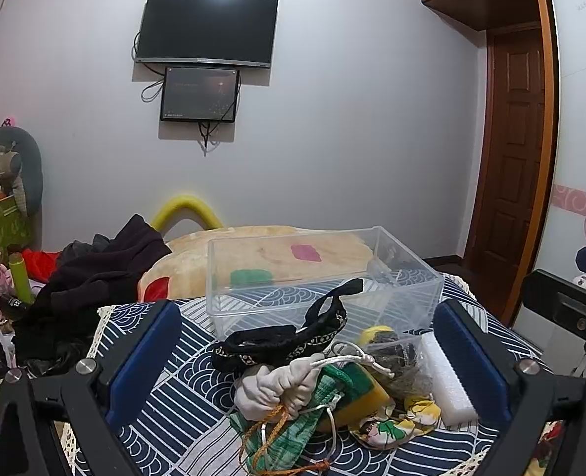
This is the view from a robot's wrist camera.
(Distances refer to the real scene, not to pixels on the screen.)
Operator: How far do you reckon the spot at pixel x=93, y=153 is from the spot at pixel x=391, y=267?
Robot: 5.2 feet
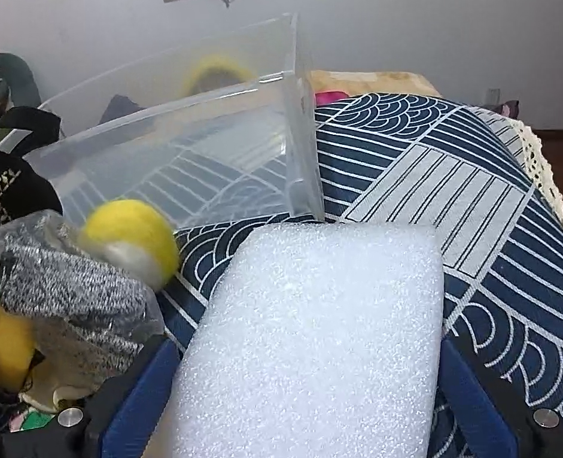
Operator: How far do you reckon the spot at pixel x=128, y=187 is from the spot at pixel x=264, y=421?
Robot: 0.4 feet
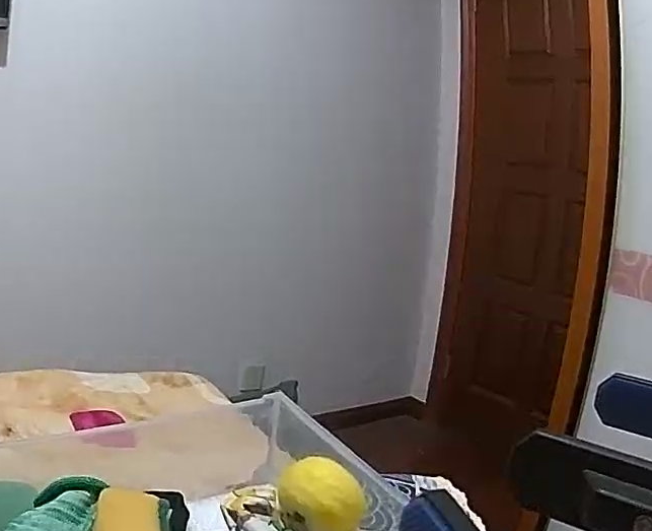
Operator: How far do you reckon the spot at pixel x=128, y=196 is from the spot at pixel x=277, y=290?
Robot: 2.0 feet
